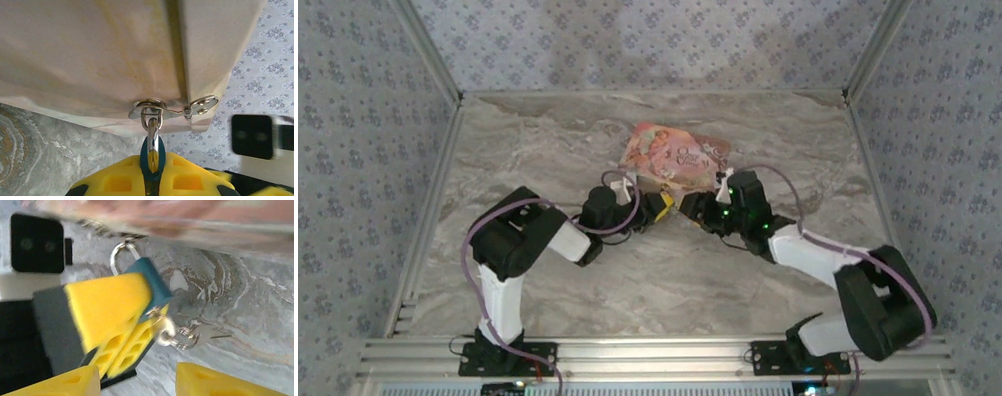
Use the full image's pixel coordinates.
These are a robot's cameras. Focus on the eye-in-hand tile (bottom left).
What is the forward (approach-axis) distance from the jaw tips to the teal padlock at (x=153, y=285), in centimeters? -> About 4.1 centimeters.
